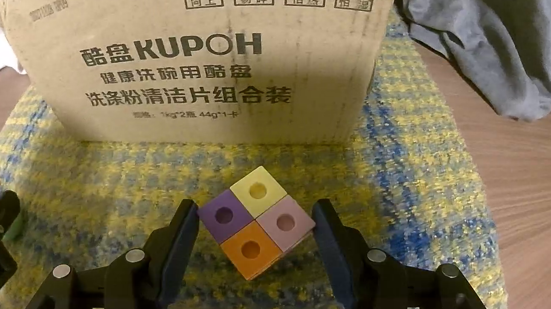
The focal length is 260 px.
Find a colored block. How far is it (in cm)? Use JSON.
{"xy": [256, 190], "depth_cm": 12.0}
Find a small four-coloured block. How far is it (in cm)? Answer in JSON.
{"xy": [254, 220], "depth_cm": 11.0}
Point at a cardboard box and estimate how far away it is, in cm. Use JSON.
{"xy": [230, 24], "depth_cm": 11.0}
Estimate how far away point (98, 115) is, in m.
0.167
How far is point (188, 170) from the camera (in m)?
0.181
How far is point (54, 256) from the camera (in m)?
0.138
